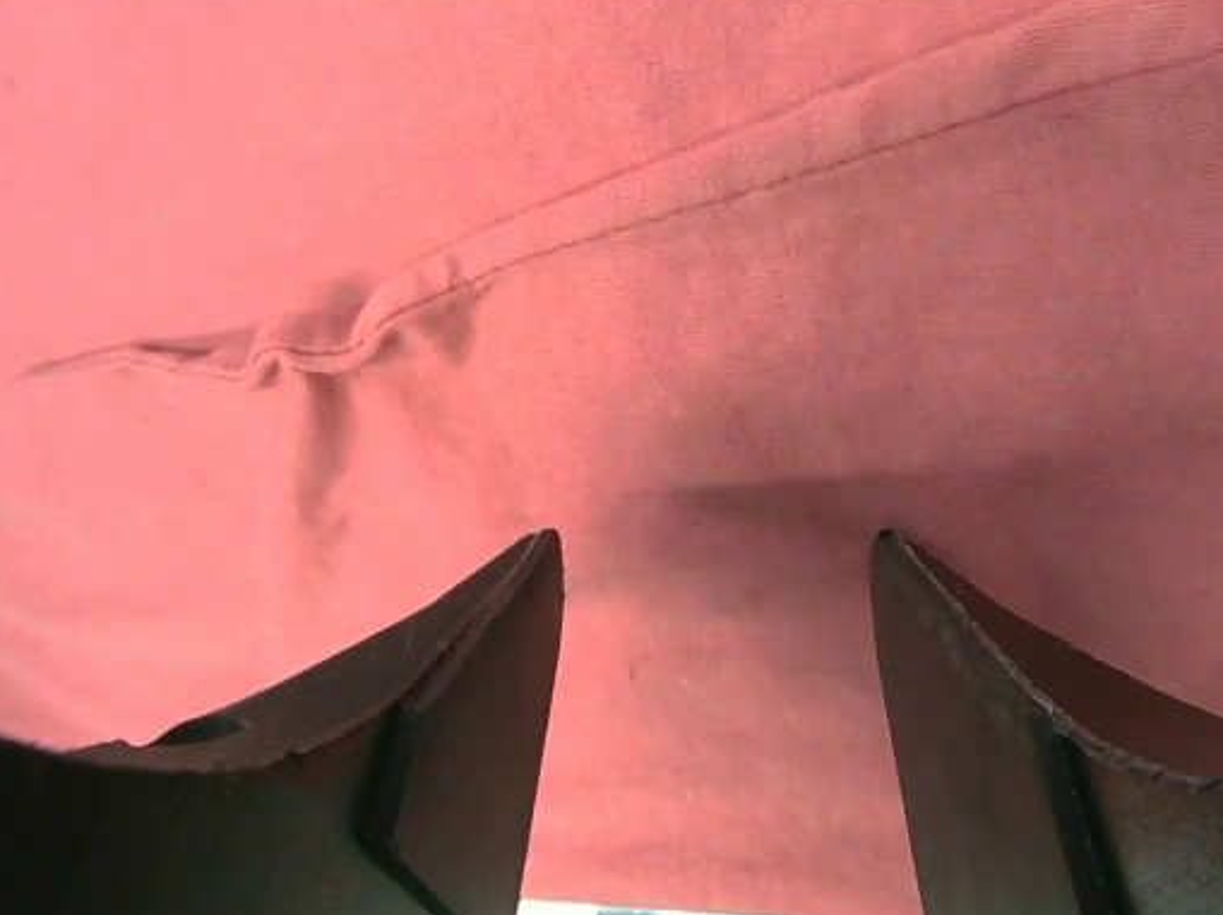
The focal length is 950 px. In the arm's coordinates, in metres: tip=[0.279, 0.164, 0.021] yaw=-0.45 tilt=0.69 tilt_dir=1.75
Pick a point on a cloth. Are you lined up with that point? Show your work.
Cloth: pixel (731, 214)
Spot straight below the gripper: (747, 531)
Error right in the picture: about -0.002 m
Error up in the picture: about 0.052 m
Picture right, in the arm's axes = (cos(yaw), sin(yaw)) = (cos(-0.45), sin(-0.45)) = (0.900, -0.435)
Picture up, in the arm's axes = (-sin(yaw), cos(yaw)) = (0.435, 0.900)
Move = error right * picture right + error up * picture up = -0.002 * (0.900, -0.435) + 0.052 * (0.435, 0.900) = (0.021, 0.048) m
New position = tip + move = (0.279, 0.164) + (0.021, 0.048) = (0.300, 0.212) m
Length of the move = sqrt(0.021^2 + 0.048^2) = 0.052 m
Lined up (within 0.02 m)? 0.052 >= 0.02, so no
